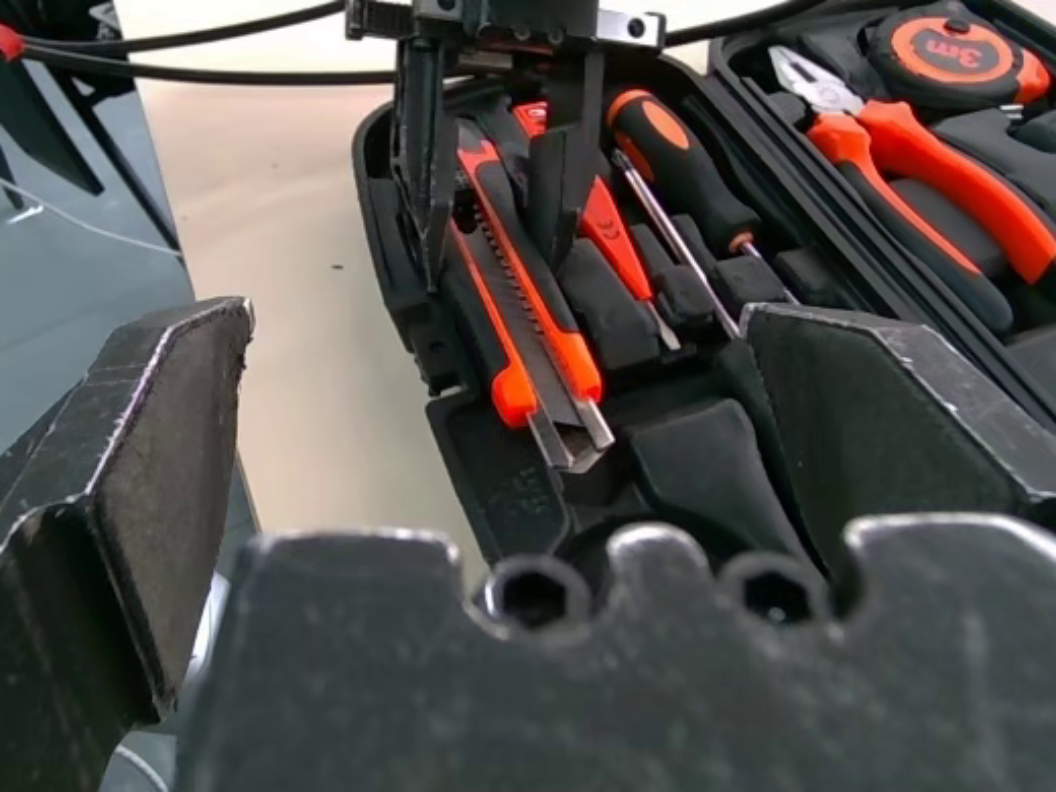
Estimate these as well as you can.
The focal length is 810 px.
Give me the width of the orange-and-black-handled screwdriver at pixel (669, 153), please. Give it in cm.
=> 2.1 cm
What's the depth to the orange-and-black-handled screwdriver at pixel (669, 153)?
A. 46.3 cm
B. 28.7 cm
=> B
